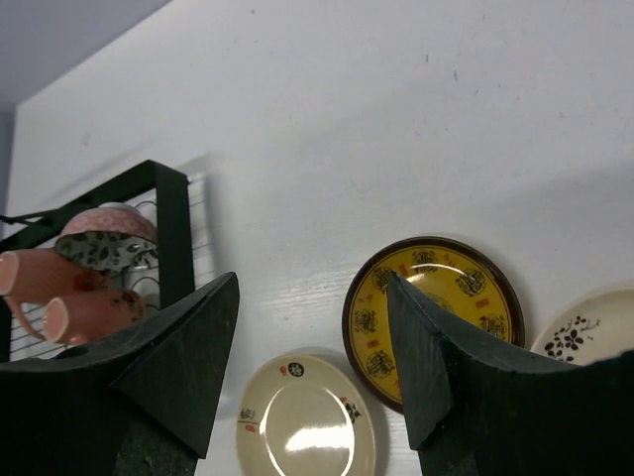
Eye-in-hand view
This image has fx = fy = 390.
(1) To set a sponge in the opposite half of the image from the part of the yellow plate near (x=446, y=288), should the robot put it in the right or left half?
A) left B) right
Solution: A)
(2) If the camera pans right, does the dark patterned bowl near (x=105, y=241) leave the frame earlier or later than whatever is at the centre right now?
A) later B) earlier
Solution: B)
